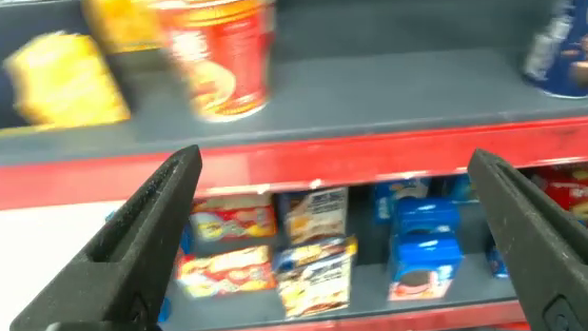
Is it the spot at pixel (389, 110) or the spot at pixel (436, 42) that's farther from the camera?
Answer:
spot at pixel (436, 42)
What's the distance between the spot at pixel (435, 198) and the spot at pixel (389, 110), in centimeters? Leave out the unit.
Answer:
34.6
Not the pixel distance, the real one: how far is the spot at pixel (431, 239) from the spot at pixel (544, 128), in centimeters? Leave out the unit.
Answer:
28.0
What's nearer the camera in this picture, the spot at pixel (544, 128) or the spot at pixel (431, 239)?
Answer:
spot at pixel (544, 128)
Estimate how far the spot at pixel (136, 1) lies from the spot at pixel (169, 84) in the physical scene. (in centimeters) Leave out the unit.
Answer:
10.9
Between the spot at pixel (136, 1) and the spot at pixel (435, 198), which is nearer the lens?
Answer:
spot at pixel (136, 1)
